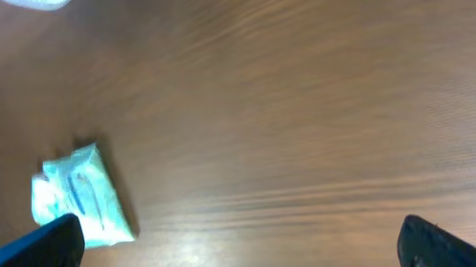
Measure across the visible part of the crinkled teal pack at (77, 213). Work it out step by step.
True size ≈ 11.4 cm
Edge pixels: (56, 160), (91, 247)
Size in the image = √((91 − 56)² + (247 − 160)²) = 94 px
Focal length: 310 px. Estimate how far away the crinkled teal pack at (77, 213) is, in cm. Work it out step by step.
Depth = focal length × true size / size in the image = 310 × 11.4 / 94 = 37.6 cm
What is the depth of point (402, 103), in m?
0.220
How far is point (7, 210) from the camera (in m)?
0.511
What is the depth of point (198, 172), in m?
0.316
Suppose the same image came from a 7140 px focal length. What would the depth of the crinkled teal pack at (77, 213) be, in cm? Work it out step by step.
Depth = focal length × true size / size in the image = 7140 × 11.4 / 94 = 865.9 cm
